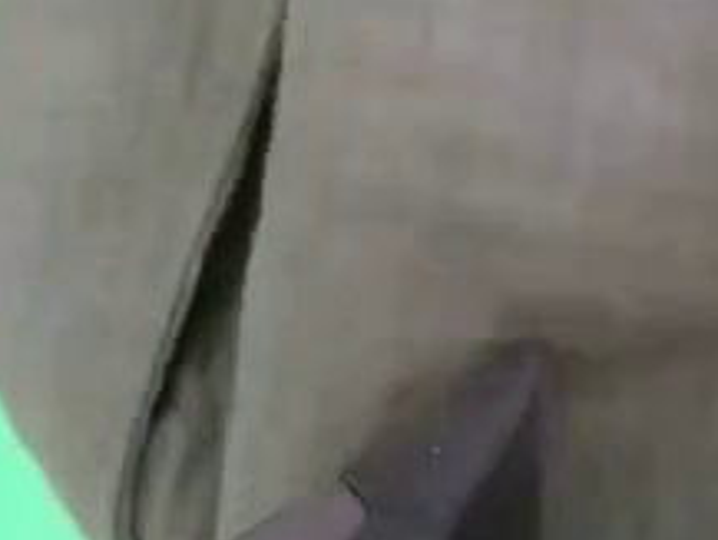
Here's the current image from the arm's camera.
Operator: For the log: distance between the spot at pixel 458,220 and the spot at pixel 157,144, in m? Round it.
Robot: ~0.05m
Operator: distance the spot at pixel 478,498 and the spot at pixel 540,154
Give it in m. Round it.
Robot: Roughly 0.05m.
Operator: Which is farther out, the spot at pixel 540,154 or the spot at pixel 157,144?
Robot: That would be the spot at pixel 157,144.
